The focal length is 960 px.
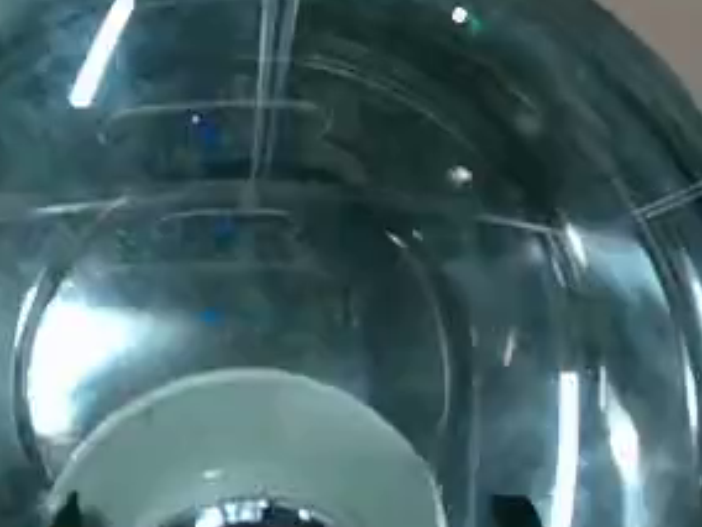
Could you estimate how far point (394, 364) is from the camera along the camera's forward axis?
0.241m

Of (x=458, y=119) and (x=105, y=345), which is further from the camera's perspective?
(x=105, y=345)

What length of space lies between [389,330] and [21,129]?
3.89 inches

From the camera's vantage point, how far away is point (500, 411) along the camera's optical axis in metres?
0.225

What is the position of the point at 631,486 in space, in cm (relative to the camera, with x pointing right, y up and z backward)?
(6.0, -4.8, -20.9)

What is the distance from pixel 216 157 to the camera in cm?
21.9

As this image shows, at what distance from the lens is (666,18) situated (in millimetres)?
336

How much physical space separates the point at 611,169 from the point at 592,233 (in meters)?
0.015

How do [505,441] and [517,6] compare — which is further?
[505,441]

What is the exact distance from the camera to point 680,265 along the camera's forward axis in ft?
0.651

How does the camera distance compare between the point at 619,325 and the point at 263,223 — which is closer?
the point at 619,325

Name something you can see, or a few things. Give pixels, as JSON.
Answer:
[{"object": "glass lid", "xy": [258, 110]}]

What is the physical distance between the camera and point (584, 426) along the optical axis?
0.699ft

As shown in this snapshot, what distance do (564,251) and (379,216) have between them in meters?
0.044

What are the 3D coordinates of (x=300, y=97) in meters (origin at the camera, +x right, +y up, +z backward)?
(-0.011, 0.037, -0.211)

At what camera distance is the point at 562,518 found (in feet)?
0.703

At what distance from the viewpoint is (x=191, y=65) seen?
203 mm

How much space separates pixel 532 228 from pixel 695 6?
0.172m
